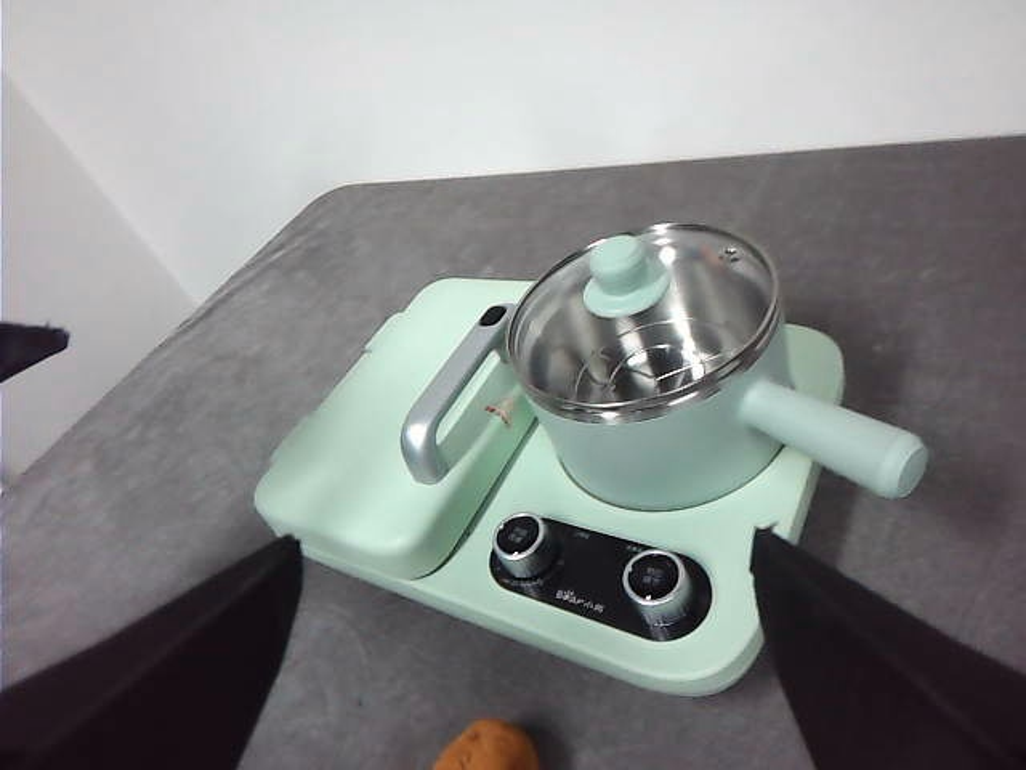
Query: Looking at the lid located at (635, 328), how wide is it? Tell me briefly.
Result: A grasp on the lid located at (635, 328) requires a jaw opening of about 9.7 cm.
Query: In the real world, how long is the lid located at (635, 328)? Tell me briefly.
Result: The true length of the lid located at (635, 328), not its pixel size, is 15.0 cm.
